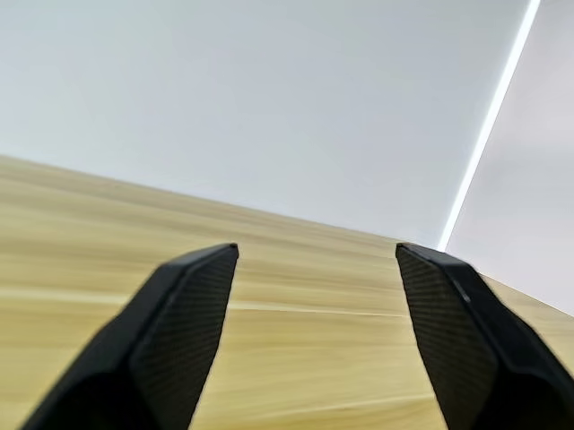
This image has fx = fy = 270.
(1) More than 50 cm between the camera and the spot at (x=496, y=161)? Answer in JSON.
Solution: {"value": true}
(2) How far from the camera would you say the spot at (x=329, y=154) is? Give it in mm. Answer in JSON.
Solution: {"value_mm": 591}
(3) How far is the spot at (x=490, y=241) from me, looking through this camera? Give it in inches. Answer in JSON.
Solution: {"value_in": 26.0}
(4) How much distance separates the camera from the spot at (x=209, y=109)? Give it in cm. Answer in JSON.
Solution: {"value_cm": 48.9}
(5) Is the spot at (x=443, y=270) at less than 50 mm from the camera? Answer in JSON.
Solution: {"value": false}
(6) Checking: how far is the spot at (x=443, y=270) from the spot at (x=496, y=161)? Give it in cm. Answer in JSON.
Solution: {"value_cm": 78.0}
